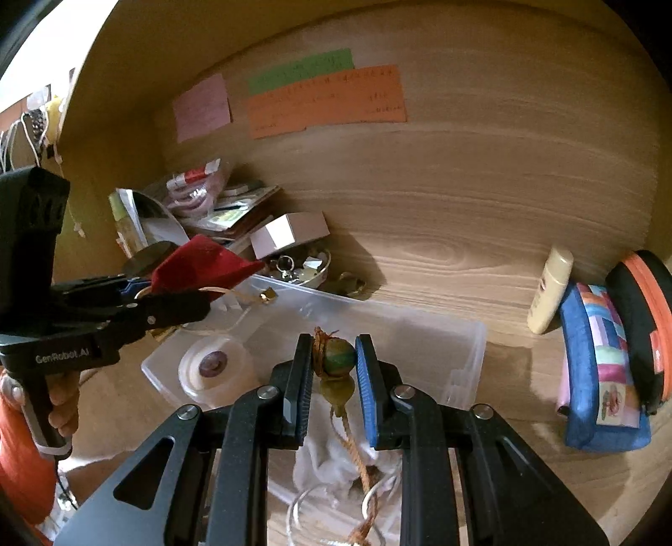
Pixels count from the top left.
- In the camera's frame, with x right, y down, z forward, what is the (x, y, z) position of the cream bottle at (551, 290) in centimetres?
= (22.1, 1.1, 19.2)
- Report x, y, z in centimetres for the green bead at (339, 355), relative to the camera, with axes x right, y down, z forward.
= (0.3, 3.3, 11.1)
